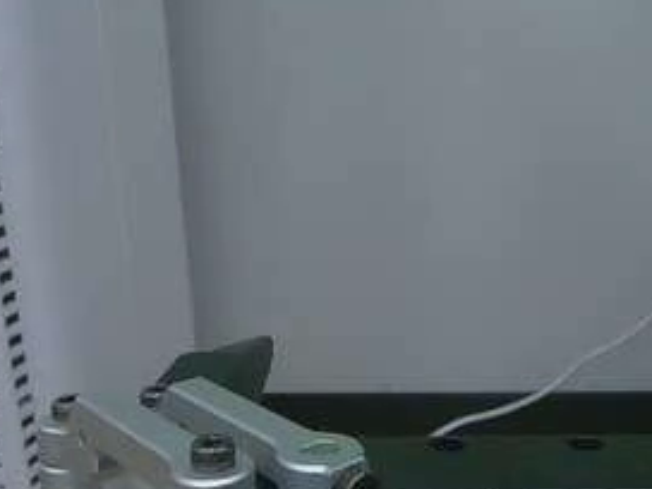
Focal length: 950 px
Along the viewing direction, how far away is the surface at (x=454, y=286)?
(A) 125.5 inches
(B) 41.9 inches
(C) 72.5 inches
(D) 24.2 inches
B
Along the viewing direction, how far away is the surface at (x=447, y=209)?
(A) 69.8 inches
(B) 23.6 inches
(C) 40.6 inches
C
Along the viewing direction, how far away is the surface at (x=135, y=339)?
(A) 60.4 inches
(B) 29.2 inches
B
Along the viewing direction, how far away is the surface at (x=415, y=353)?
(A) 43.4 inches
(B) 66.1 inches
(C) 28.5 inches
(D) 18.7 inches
A
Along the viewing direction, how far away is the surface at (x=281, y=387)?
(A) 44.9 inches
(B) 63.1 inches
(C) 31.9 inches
A
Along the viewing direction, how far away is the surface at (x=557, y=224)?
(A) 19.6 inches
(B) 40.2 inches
B
